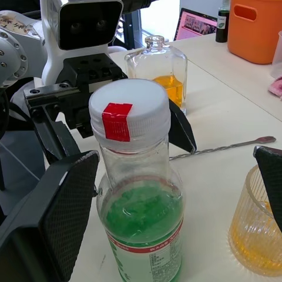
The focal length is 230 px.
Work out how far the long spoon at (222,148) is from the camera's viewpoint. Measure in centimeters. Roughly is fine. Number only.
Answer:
34
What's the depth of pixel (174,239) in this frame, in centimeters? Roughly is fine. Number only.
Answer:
16
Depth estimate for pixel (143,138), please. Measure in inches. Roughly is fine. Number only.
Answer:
4
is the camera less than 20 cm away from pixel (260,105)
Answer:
no
